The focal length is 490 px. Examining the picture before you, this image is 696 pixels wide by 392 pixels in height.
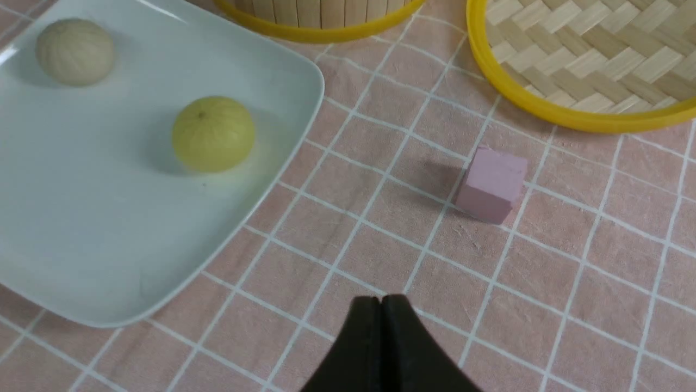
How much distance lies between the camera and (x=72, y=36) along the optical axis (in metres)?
0.342

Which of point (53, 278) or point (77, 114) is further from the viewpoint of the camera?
point (77, 114)

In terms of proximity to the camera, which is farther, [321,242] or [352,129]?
[352,129]

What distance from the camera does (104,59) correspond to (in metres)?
0.359

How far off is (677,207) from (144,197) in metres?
0.369

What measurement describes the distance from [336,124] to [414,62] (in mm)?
90

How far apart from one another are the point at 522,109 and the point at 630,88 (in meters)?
0.077

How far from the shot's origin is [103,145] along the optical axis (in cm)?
35.1

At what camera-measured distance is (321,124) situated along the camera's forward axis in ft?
1.233

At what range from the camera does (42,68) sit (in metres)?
0.356

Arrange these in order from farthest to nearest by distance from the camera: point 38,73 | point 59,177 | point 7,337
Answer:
point 38,73
point 59,177
point 7,337

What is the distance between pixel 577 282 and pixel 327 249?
165mm

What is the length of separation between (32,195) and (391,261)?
0.801ft

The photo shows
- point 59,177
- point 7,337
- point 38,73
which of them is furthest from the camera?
point 38,73

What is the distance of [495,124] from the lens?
1.245 feet

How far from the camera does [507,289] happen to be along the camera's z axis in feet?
1.045

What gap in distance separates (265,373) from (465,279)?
0.138m

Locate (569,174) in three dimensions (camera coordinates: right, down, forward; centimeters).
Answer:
(15.3, -2.2, 36.0)

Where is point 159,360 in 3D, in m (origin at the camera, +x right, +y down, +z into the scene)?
(-0.117, 0.091, 0.292)

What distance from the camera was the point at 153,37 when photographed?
0.395m

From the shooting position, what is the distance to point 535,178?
0.358 m

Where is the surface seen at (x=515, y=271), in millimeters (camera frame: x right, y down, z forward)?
(103, 44, 325)

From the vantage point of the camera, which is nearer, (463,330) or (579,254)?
(463,330)
